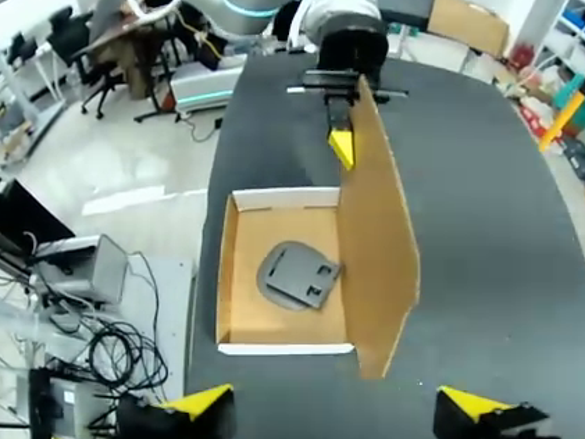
From the look of it, the lid at 377,241 is 204 mm from the camera.
Along the camera's viewing axis, the surface at 311,254 is 349 mm out.
The depth of the surface at 438,192 is 425 mm.
The surface at 166,149 lies at roughly 1604 mm from the camera.
The surface at 195,163 appears at a camera distance of 1520 mm.
In this photo, of the surface at 204,61 and the surface at 253,132, the one closer to the camera is the surface at 253,132.
The 3D distance between the surface at 166,149 and the lid at 377,241 comes to 1686 mm.
From the viewpoint of this photo, the surface at 122,368 is 856 mm away.
